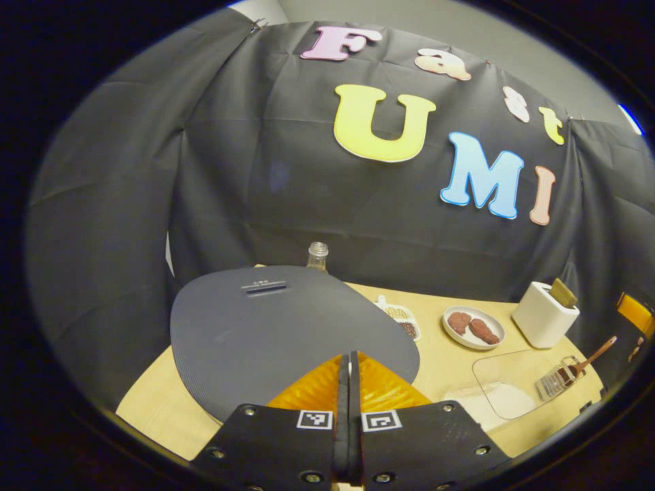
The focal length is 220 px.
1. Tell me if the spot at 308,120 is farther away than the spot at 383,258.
no
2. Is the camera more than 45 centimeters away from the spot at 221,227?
yes
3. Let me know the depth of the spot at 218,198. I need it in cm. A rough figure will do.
approx. 70 centimeters
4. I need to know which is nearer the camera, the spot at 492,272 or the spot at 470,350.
the spot at 470,350
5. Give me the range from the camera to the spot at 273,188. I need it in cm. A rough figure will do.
approx. 69 centimeters
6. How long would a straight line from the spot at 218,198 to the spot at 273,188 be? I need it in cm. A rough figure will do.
approx. 21 centimeters
